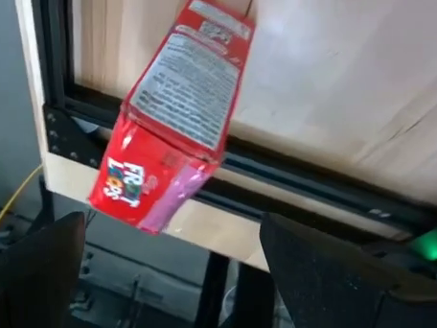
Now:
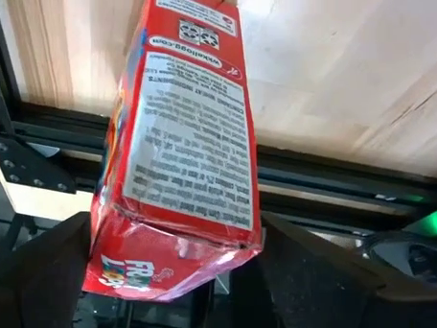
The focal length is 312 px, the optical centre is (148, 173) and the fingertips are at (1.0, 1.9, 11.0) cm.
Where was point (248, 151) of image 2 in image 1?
[228, 107]
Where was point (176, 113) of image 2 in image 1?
[180, 69]
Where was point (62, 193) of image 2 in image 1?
[92, 168]
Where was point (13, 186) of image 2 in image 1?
[52, 157]
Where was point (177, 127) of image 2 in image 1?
[178, 77]
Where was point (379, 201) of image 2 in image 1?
[375, 218]
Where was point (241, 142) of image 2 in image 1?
[224, 99]
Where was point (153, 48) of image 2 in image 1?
[177, 32]
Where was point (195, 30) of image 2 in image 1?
[213, 28]
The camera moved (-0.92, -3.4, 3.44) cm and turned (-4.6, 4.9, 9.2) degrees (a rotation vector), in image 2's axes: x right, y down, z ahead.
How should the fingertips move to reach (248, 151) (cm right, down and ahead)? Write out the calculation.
Same point in image 1: (228, 107)
Lens distortion: small
Without the rotation = (228, 107) rotated by (4.6, -4.9, -9.2) degrees = (188, 72)
Disparity in y = 72 - 151 = -79 px
Pixels from centre = 72 - 173 = -101 px
Depth = (focal length * move down - pixels from centre * move ahead) / disparity = (312 * (-3.4) - (-101) * 3.44) / (-79) = (-1060.8 - (-347.44)) / (-79) = -713.36 / (-79) = 9.0 cm
Right of the camera = (x - centre x) * depth / focal length = (248 - 148) * 9.0 / 312 = 2.9 cm
Down from the camera = (y - centre y) * depth / focal length = (151 - 173) * 9.0 / 312 = -0.6 cm
From the fingertips = (right, down, depth) - fingertips = (2.9, -0.6, 9.0) - (1.0, 1.9, 11.0) = (1.9, -2.5, -2.0) cm
Between the fingers? no
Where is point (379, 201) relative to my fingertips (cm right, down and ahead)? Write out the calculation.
Same point in image 1: (375, 218)
Lens distortion: small
Without the rotation = (375, 218) rotated by (4.6, -4.9, -9.2) degrees = (338, 158)
Disparity in y = 158 - 201 = -43 px
Pixels from centre = 158 - 173 = -15 px
Depth = (focal length * move down - pixels from centre * move ahead) / disparity = (312 * (-3.4) - (-15) * 3.44) / (-43) = (-1060.8 - (-51.6)) / (-43) = -1009.2 / (-43) = 23.5 cm
Right of the camera ≈ 17.6 cm
Down from the camera ≈ 2.2 cm
From the fingertips = (right, down, depth) - fingertips = (17.6, 2.2, 23.5) - (1.0, 1.9, 11.0) = (16.6, 0.3, 12.5) cm
Between the fingers? no
